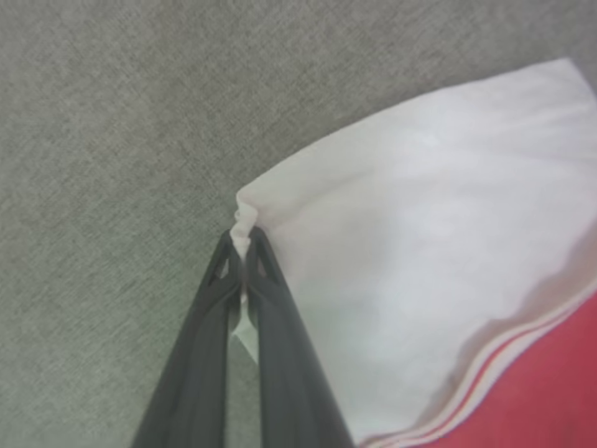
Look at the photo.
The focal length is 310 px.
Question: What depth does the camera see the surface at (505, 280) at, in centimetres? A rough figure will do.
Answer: Roughly 11 centimetres from the viewpoint.

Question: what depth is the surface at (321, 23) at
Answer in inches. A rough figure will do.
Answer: I'd say 4 inches.

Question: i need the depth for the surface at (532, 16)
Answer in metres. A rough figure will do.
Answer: It's about 0.10 metres away.

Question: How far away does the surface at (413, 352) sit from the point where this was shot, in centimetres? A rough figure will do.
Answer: Roughly 11 centimetres.

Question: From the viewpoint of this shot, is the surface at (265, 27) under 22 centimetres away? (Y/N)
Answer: Y

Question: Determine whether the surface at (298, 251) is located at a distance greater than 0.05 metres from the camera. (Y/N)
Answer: Y

